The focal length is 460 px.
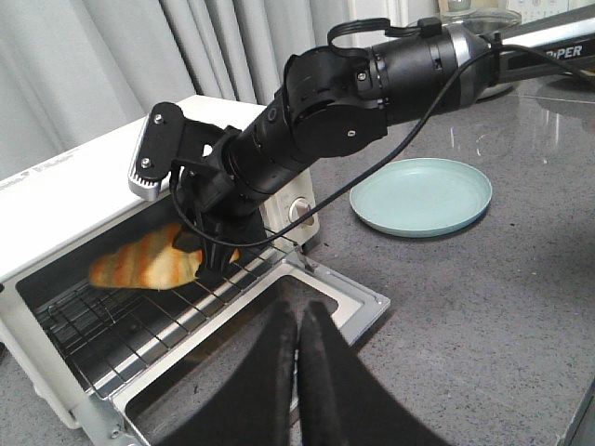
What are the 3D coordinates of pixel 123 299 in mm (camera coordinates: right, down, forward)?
(-213, 116, 563)

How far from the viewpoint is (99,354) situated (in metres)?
0.487

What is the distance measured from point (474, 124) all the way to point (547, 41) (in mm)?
613

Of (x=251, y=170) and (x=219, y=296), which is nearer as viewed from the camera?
(x=251, y=170)

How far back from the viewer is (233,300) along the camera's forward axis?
0.518m

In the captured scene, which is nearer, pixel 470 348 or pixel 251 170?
pixel 251 170

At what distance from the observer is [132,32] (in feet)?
2.265

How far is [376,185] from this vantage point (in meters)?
0.723

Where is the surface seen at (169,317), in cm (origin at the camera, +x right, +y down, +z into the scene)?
(-14.2, 12.4, 50.8)

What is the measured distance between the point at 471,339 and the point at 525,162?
375 millimetres

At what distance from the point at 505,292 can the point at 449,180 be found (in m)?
0.239

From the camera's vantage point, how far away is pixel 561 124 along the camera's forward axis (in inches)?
31.59

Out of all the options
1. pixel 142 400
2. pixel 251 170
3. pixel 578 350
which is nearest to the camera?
pixel 251 170

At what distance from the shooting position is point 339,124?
0.294 m

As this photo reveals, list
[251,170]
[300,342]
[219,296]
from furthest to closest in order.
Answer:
[219,296], [251,170], [300,342]

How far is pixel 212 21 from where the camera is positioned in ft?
2.494

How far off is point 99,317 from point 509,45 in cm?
49.9

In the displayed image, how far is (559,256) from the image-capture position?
540 millimetres

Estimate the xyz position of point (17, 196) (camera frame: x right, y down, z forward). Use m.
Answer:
(-0.277, -0.008, 0.456)

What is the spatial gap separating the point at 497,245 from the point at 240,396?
1.859 ft

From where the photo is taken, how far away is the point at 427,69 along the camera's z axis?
10.98 inches

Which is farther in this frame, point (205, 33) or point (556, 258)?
point (205, 33)

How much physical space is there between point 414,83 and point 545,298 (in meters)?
0.334
